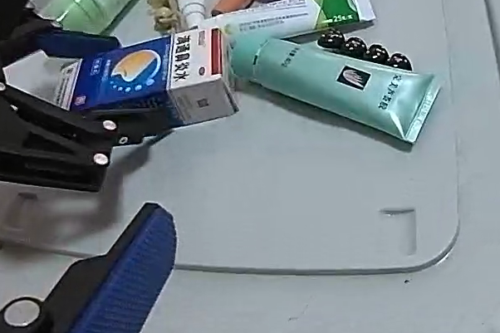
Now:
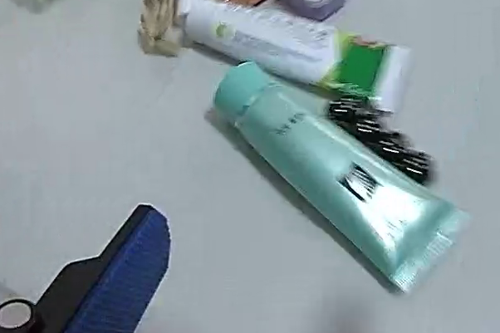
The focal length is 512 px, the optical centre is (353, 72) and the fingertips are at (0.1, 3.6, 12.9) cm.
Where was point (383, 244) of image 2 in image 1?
[385, 113]
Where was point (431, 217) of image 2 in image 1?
[419, 87]
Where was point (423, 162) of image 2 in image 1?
[401, 57]
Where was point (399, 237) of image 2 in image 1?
[395, 105]
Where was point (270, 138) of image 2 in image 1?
[279, 72]
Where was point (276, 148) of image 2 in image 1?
[285, 78]
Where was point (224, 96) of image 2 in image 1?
[238, 57]
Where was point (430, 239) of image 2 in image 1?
[421, 101]
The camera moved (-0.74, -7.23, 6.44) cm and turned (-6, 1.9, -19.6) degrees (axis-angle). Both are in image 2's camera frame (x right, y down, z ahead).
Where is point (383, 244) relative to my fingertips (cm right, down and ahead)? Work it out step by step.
Same point in image 1: (385, 113)
Lens distortion: small
Corrected for the turn = (385, 113) rotated by (6, -1.9, 19.6) degrees = (362, 66)
Parallax in y = 66 - 244 = -178 px
Pixels from centre = 66 - 72 = -6 px
Depth = (focal length × move down - pixels from centre × move ahead) / parallax = (512 × (-7.23) - (-6) × 6.44) / (-178) = (-3701.76 - (-38.64)) / (-178) = -3663.12 / (-178) = 20.6 cm
Right of the camera ≈ 1.2 cm
Down from the camera ≈ 7.2 cm
Offset = (right, down, depth) - fingertips = (1.2, 7.2, 20.6) - (0.1, 3.6, 12.9) = (1.1, 3.6, 7.7) cm
Between the fingers? no
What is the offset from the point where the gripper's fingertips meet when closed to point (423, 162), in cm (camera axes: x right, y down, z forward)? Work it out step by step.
Same point in image 1: (401, 57)
Lens distortion: small
Corrected for the turn = (401, 57) rotated by (6, -1.9, 19.6) degrees = (396, 18)
Parallax in y = 18 - 162 = -144 px
Pixels from centre = 18 - 72 = -54 px
Depth = (focal length × move down - pixels from centre × move ahead) / parallax = (512 × (-7.23) - (-54) × 6.44) / (-144) = (-3701.76 - (-347.76)) / (-144) = -3354 / (-144) = 23.3 cm
Right of the camera = (x - centre x) × depth / focal length = (423 - 353) × 23.3 / 512 = 3.2 cm
Down from the camera = (y - centre y) × depth / focal length = (162 - 72) × 23.3 / 512 = 4.1 cm
Offset = (right, down, depth) - fingertips = (3.2, 4.1, 23.3) - (0.1, 3.6, 12.9) = (3.1, 0.5, 10.4) cm
Between the fingers? no
